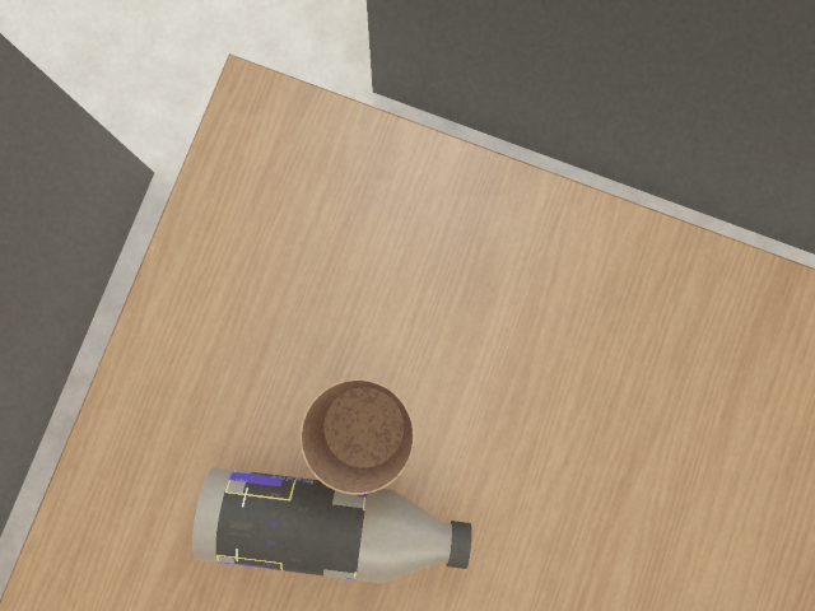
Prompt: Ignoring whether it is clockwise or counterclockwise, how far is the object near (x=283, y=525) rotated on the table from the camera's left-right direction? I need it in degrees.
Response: 7

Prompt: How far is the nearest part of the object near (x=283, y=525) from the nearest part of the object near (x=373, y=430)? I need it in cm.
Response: 0.6

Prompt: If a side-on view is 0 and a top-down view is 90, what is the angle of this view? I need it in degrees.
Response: 84

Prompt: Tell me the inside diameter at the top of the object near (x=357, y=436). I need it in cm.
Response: 6.5

